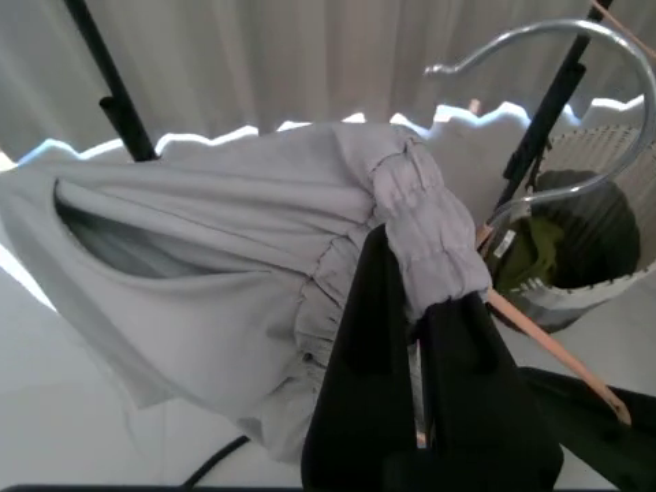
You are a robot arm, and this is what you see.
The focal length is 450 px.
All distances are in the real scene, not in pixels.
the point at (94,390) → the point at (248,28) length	1.04m
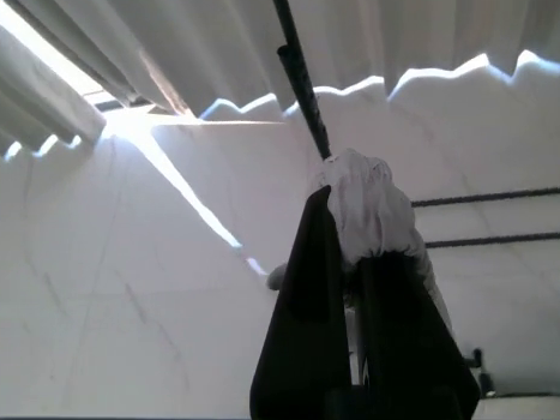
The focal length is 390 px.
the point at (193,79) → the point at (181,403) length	1.15m
